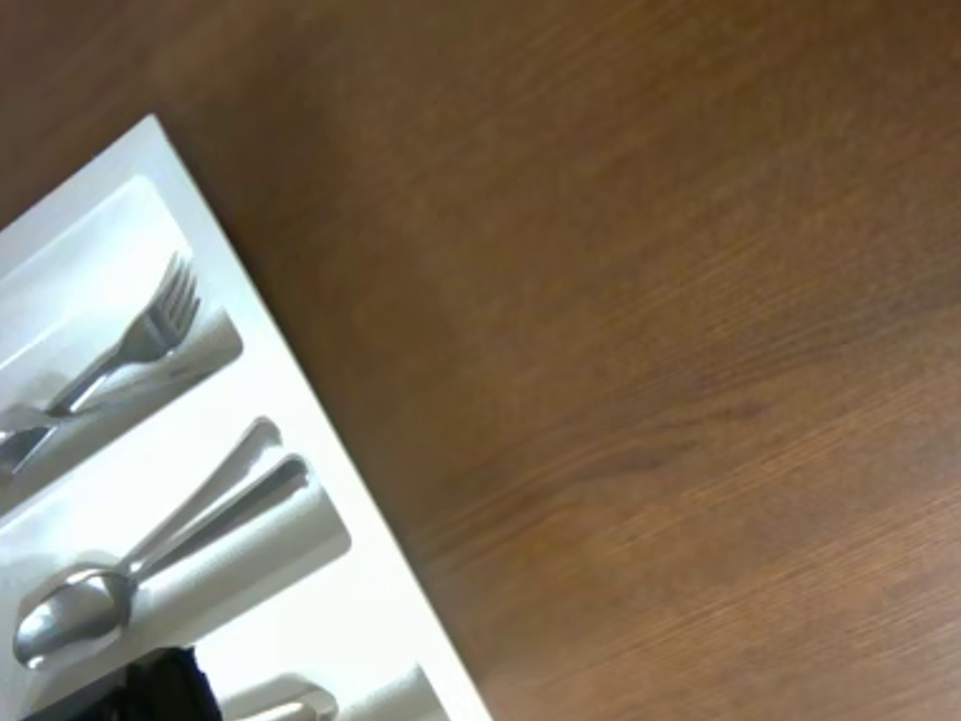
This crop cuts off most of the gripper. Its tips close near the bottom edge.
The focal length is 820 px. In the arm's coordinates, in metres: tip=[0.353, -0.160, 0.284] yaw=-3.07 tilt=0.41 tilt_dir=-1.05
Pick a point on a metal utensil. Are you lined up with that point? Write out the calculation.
Metal utensil: at (79, 618)
Going straight down, the gripper lands at: (713, 430)
Offset right in the image ~ -0.331 m
Offset up in the image ~ -0.107 m
Image right, in the arm's axes = (cos(yaw), sin(yaw)) = (cos(-3.07), sin(-3.07)) = (-0.997, -0.072)
Image up, in the arm's axes = (-sin(yaw), cos(yaw)) = (0.072, -0.997)
Move = offset right * image right + offset up * image up = -0.331 * (-0.997, -0.072) + (-0.107) * (0.072, -0.997) = (0.322, 0.131) m
Target = tip + move = (0.353, -0.160) + (0.322, 0.131) = (0.675, -0.029) m
Distance to move = sqrt(0.322**2 + 0.131**2) = 0.348 m
Lined up (within 0.02 m)? 0.348 >= 0.02, so no
